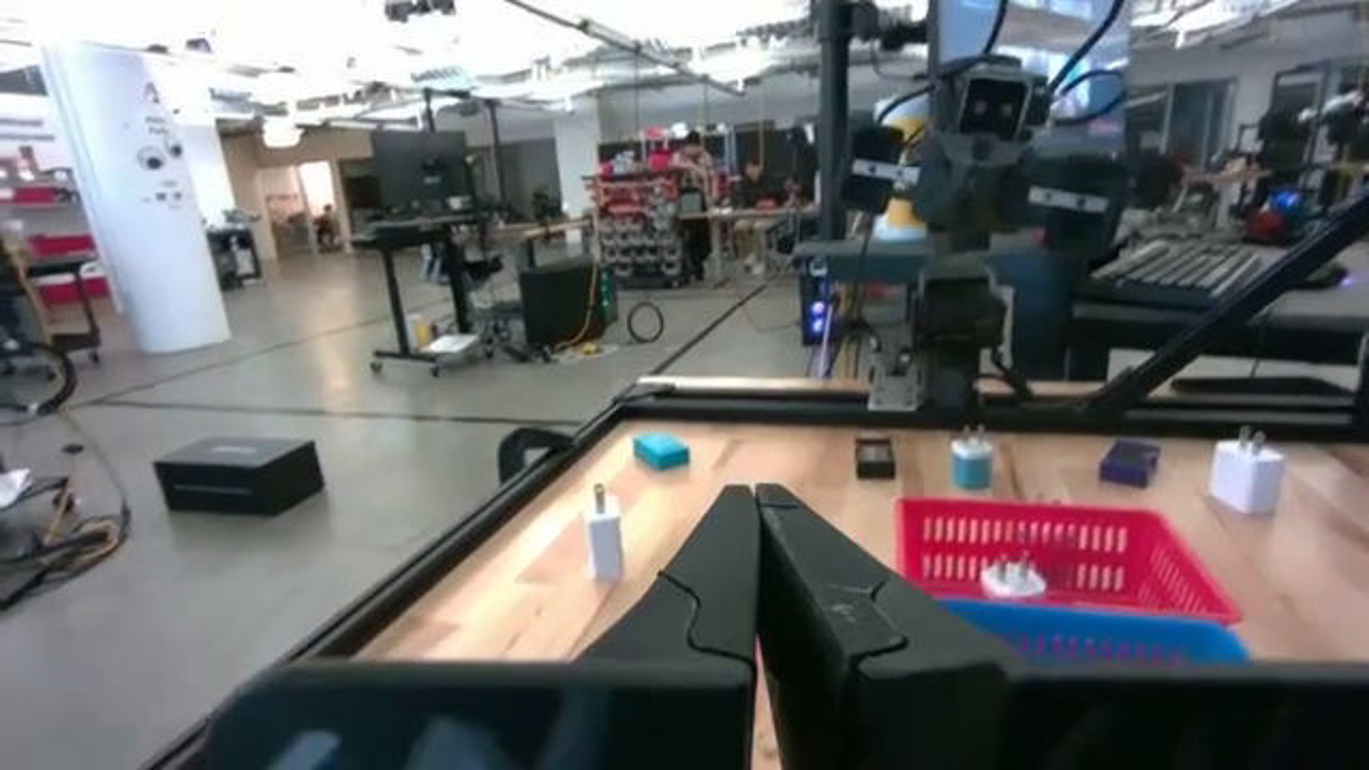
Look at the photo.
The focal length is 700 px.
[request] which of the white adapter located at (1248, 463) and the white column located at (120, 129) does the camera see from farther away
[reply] the white column
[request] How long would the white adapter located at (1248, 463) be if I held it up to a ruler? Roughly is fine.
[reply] roughly 6 centimetres
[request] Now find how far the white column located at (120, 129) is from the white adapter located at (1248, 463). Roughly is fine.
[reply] roughly 573 centimetres
